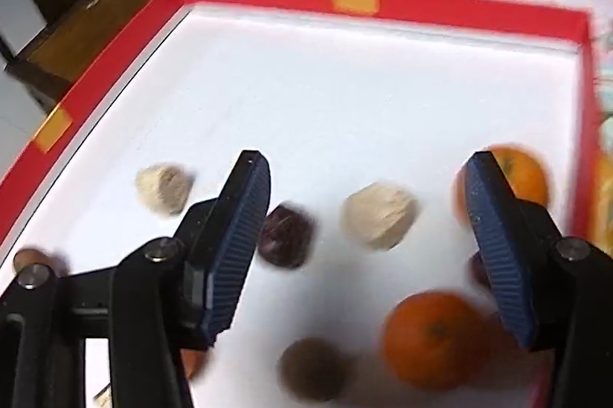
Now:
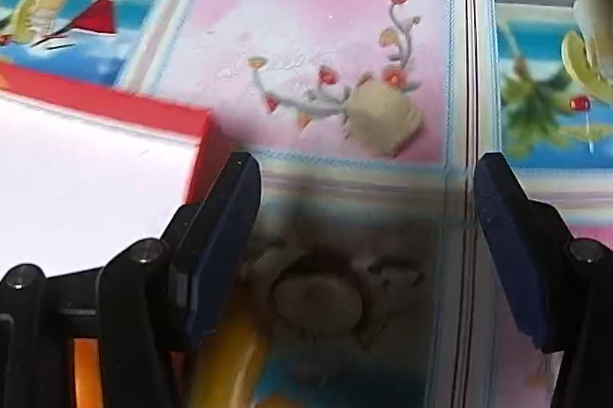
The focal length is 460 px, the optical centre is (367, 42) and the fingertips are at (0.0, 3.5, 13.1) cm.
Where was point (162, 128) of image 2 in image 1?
[541, 35]
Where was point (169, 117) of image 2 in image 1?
[555, 23]
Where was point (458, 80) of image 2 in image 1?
out of view
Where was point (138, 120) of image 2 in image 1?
[521, 30]
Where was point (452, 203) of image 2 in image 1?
out of view
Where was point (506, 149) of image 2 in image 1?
out of view
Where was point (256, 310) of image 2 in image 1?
[608, 155]
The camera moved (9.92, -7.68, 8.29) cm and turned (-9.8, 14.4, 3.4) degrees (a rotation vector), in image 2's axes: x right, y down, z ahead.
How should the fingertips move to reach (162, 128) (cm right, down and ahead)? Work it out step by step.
In image 1: (541, 35)
Lens distortion: too large to triangulate
Depth: about 14.9 cm
Right of the camera: about -7.3 cm
Down from the camera: about 3.0 cm
Offset = (right, down, depth) - fingertips = (-7.3, 3.0, 14.9) - (0.0, 3.5, 13.1) = (-7.3, -0.5, 1.8) cm
Would closing now pinch that exact spot? no
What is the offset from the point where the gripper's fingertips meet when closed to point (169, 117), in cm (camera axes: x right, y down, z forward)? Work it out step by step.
In image 1: (555, 23)
Lens distortion: too large to triangulate
Depth: about 14.1 cm
Right of the camera: about -6.6 cm
Down from the camera: about 2.5 cm
Offset = (right, down, depth) - fingertips = (-6.6, 2.5, 14.1) - (0.0, 3.5, 13.1) = (-6.6, -1.0, 1.0) cm
Would closing now pinch that exact spot? no
